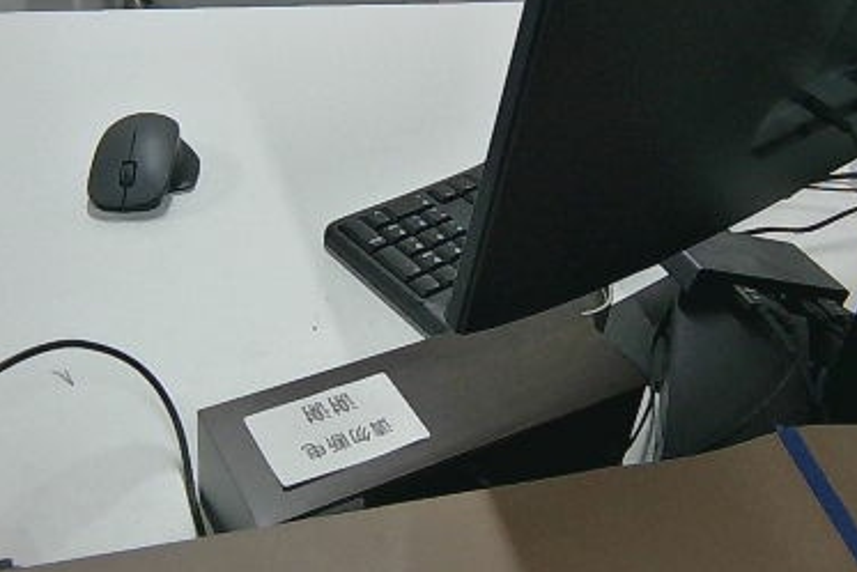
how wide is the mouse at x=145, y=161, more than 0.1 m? nope
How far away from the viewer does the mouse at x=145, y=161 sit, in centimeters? Roughly 76.1 cm from the viewpoint.
